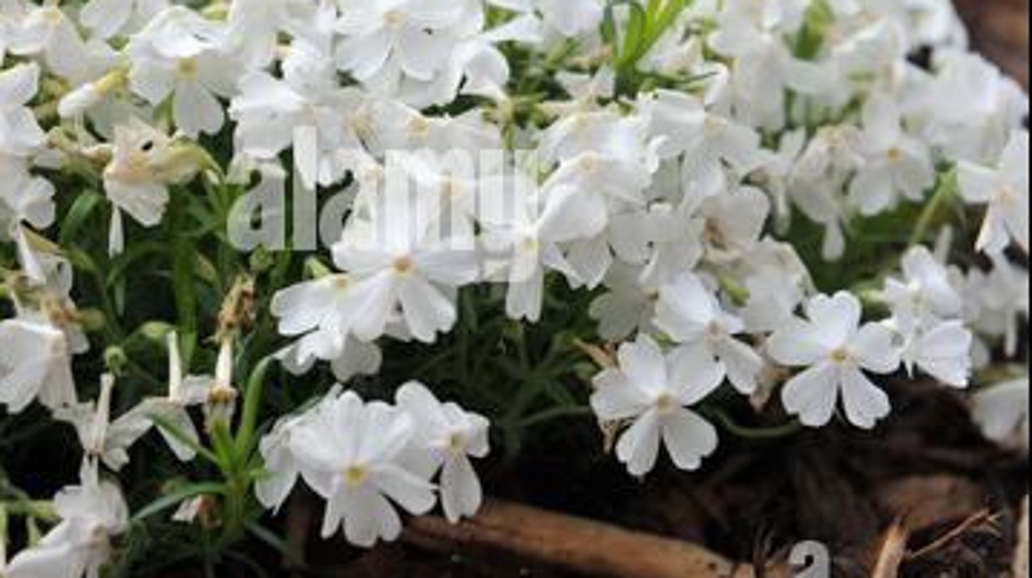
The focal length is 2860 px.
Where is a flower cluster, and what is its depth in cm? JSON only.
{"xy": [378, 461], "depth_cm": 35.8}
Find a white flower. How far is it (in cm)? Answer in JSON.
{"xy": [360, 467], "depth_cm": 35.7}
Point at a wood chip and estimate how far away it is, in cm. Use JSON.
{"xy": [607, 556], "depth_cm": 41.5}
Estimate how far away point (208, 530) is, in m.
0.378
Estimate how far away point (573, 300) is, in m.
0.398
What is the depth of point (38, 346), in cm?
35.9
